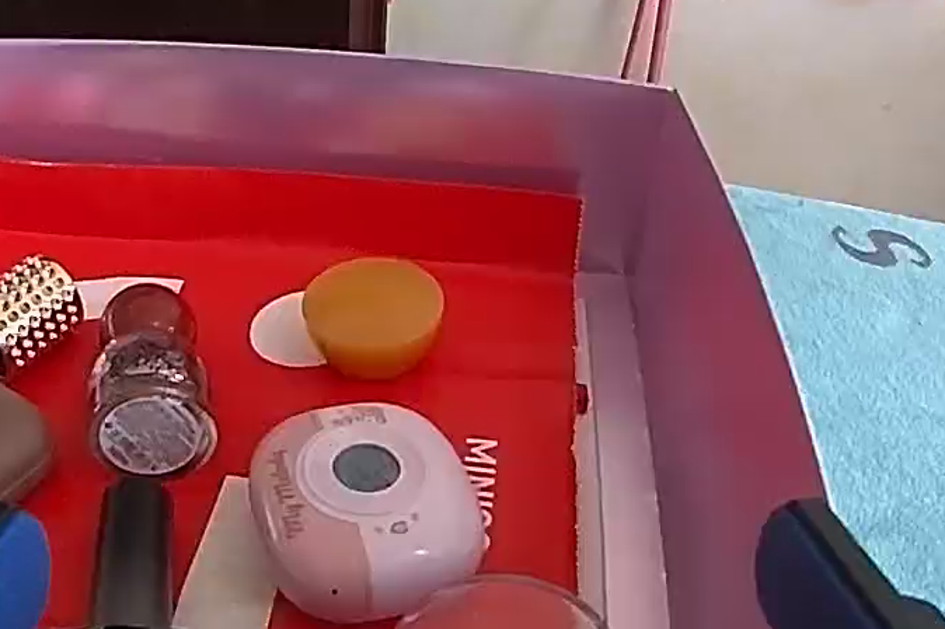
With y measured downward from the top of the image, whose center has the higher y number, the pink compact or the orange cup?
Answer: the pink compact
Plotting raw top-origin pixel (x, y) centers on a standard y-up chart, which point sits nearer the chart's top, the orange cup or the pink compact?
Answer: the pink compact
